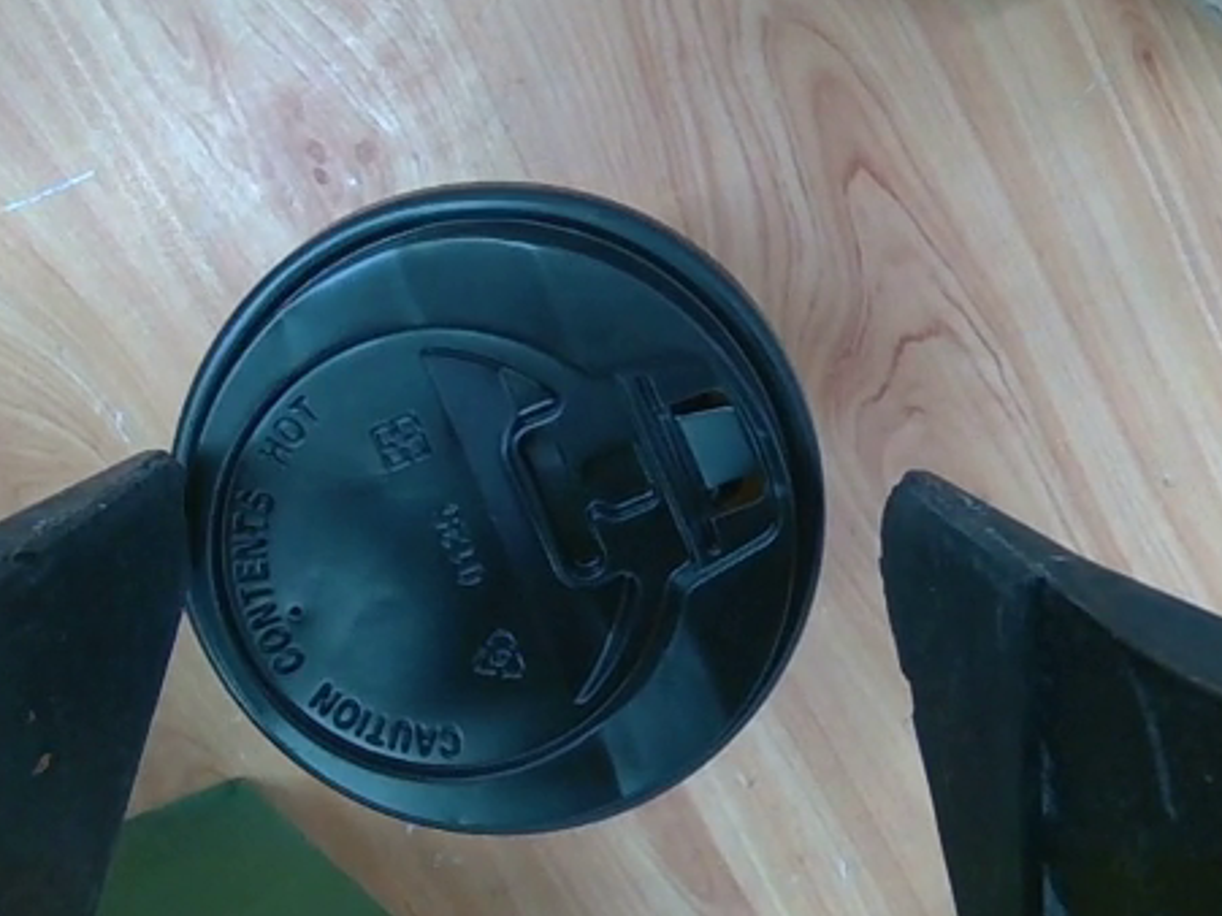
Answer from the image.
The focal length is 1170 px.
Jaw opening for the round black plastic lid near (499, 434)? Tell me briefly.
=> 7.9cm
